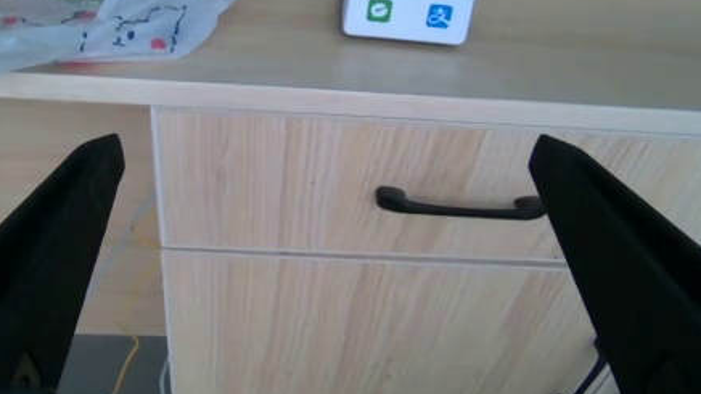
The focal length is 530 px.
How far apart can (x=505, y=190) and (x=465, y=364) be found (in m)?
0.233

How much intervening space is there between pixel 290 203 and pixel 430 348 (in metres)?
0.238

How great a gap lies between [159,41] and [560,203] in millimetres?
287

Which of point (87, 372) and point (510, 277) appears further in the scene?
point (87, 372)

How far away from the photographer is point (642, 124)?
386 mm

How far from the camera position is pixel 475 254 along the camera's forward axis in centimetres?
45.8

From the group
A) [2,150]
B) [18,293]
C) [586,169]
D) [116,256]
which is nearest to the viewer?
[18,293]

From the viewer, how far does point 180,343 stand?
1.607 ft

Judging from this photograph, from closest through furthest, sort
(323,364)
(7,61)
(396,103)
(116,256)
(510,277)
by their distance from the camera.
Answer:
(7,61) → (396,103) → (510,277) → (323,364) → (116,256)

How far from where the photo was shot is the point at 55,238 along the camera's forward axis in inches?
3.43

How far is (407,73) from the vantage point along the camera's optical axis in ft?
1.220

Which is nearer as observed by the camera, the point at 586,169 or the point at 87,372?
the point at 586,169

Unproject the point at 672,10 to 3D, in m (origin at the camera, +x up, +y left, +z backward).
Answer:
(0.200, -0.342, -0.588)

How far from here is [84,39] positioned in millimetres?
290

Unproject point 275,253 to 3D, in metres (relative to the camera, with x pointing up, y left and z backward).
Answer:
(-0.046, 0.062, -0.428)

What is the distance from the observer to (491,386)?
59.7cm

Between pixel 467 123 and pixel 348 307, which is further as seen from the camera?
pixel 348 307

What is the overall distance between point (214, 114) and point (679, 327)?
295mm

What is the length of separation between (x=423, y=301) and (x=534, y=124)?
195mm

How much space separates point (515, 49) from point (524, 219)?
0.139 meters

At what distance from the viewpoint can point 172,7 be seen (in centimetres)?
34.0

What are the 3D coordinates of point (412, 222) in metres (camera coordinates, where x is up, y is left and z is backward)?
(-0.020, -0.048, -0.424)

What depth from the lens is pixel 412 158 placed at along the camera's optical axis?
38.2 cm
